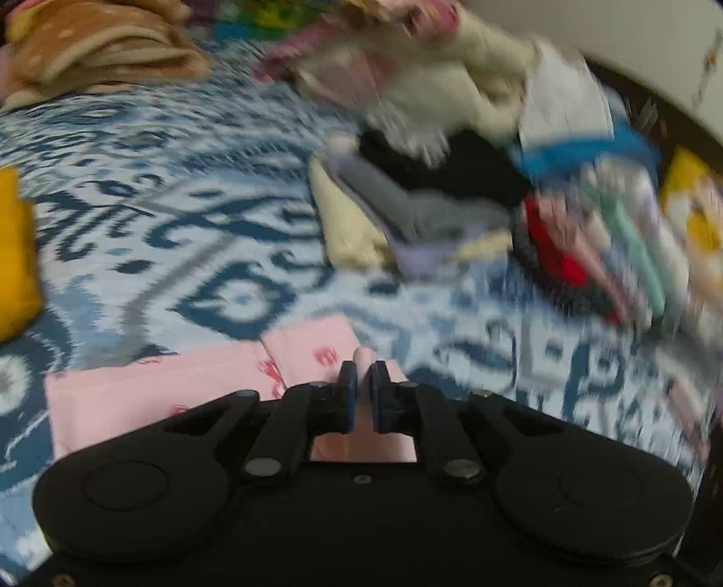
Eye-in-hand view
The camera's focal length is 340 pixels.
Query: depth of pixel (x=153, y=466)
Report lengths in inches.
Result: 2.1 in
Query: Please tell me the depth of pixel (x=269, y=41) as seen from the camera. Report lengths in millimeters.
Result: 1147 mm
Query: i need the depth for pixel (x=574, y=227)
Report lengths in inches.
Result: 14.0 in
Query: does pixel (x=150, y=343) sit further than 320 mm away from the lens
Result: no
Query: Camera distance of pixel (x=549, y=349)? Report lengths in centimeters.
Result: 32.2 cm
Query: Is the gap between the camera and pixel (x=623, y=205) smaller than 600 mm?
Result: yes
